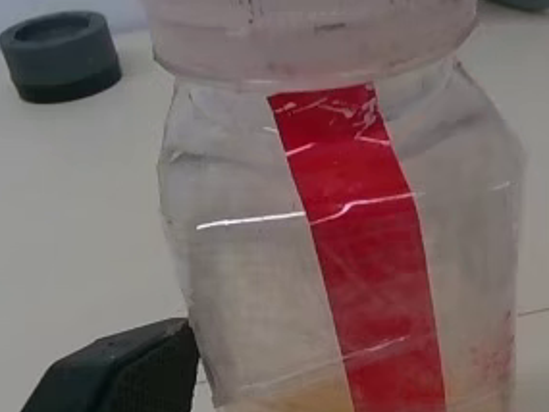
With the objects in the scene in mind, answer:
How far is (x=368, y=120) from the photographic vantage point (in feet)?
0.242

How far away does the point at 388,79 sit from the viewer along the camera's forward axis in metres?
0.074

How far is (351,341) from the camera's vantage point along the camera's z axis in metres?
0.091

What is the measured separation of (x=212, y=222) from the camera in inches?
3.49

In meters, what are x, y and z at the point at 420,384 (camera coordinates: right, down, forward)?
(0.019, 0.023, 0.094)

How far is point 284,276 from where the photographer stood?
0.089 metres

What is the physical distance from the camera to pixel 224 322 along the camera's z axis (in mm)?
94

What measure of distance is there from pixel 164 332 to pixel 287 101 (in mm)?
35

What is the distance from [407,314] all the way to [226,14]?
0.129 feet

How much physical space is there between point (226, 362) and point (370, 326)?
20mm

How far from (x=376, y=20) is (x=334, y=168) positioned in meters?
0.018

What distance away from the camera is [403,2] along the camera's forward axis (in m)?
0.073

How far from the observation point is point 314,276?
3.46 inches

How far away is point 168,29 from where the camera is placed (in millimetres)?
87

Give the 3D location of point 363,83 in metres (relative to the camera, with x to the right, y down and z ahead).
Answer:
(0.009, -0.012, 0.073)

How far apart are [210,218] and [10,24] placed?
54.4 centimetres

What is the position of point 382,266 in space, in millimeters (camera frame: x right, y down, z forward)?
(13, 7, 87)
